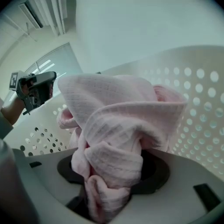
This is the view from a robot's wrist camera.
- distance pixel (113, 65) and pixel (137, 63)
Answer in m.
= 0.377
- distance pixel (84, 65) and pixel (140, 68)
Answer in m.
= 1.800
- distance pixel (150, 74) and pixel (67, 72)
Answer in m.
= 2.024
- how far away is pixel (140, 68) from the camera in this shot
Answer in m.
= 0.430
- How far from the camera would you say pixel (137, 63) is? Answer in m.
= 0.427
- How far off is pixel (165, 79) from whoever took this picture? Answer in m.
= 0.307
